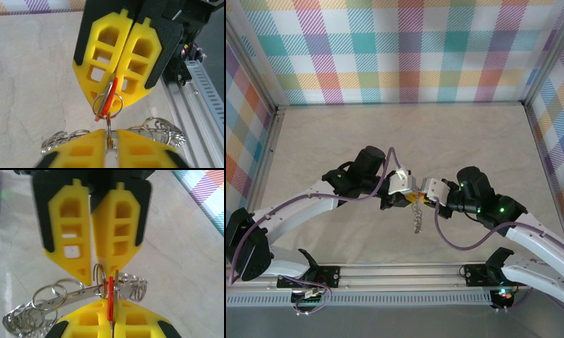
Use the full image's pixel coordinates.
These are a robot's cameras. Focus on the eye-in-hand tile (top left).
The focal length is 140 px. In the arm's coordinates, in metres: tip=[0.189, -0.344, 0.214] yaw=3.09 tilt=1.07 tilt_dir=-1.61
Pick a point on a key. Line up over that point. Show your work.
Key: at (109, 96)
Spot straight below the gripper: (113, 164)
Error right in the picture ≈ 0.000 m
Error up in the picture ≈ 0.016 m
Picture right, in the arm's axes = (cos(yaw), sin(yaw)) = (cos(3.09), sin(3.09)) = (-0.999, 0.052)
Picture up, in the arm's axes = (-sin(yaw), cos(yaw)) = (-0.052, -0.999)
Move = error right · picture right + error up · picture up = 0.000 · (-0.999, 0.052) + 0.016 · (-0.052, -0.999) = (-0.001, -0.016) m
Goal = tip + move = (0.189, -0.344) + (-0.001, -0.016) = (0.188, -0.360) m
Distance to move = √((-0.001)² + (-0.016)²) = 0.016 m
Lined up to begin with (within 0.02 m)? 0.016 < 0.02, so yes
